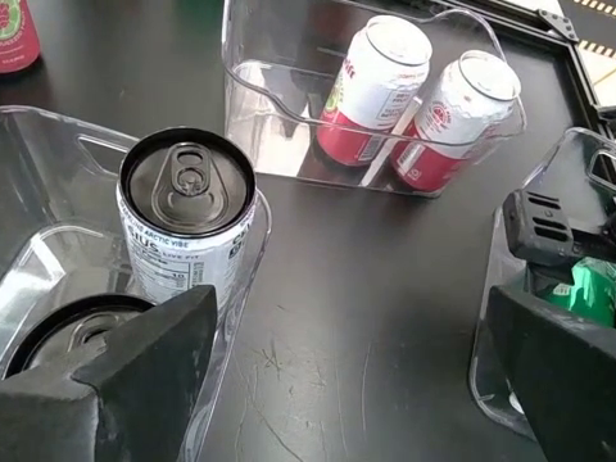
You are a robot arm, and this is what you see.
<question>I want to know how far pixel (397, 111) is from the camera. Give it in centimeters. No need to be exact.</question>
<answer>34 centimeters</answer>
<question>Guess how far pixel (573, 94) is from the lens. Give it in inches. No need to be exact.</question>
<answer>23 inches</answer>
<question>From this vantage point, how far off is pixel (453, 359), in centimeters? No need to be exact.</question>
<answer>34 centimeters</answer>
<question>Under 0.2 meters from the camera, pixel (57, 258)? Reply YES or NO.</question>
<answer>NO</answer>
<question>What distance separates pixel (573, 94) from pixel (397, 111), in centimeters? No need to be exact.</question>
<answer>40 centimeters</answer>
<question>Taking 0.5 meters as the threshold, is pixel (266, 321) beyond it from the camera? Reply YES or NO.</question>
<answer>NO</answer>
